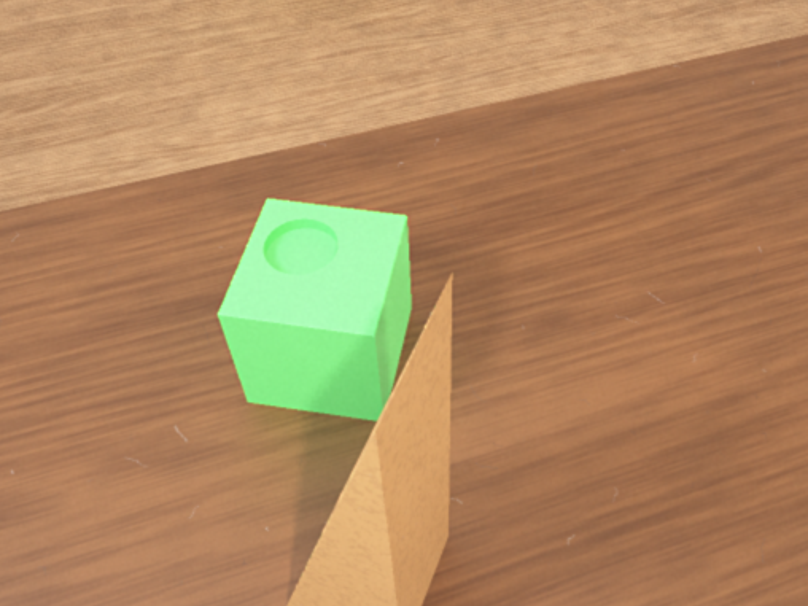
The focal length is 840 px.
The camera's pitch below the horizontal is 52°.
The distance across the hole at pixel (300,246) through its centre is 3.5 cm.
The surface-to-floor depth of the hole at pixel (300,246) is 0.7 cm.
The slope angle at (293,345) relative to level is 90°.
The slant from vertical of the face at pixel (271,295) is 90°.
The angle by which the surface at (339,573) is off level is 90°.
